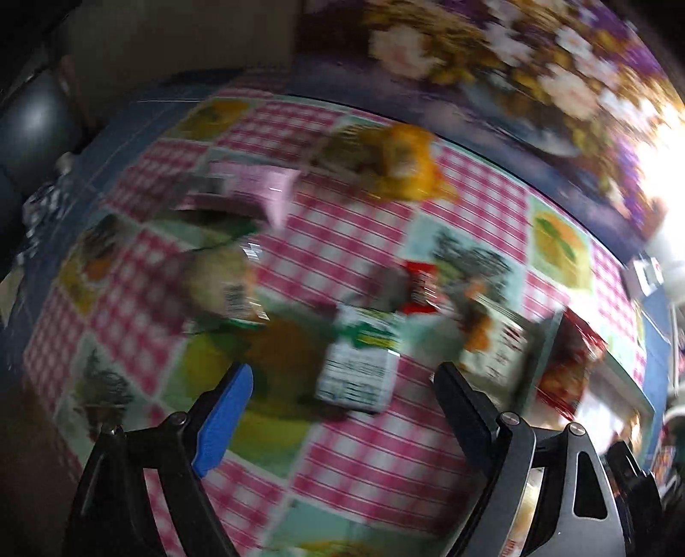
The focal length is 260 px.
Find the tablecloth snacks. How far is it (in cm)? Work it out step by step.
Location: (357, 364)
Opposite edges: (349, 409), (374, 310)
Size in pixels = sqrt((374 - 349)**2 + (409 - 310)**2) = 102 px
True size ~ 6.2 cm
Depth = focal length * true size / size in pixels = 260 * 6.2 / 102 = 15.8 cm
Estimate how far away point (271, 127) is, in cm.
26.3
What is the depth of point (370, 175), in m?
0.235
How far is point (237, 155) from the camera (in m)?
0.243
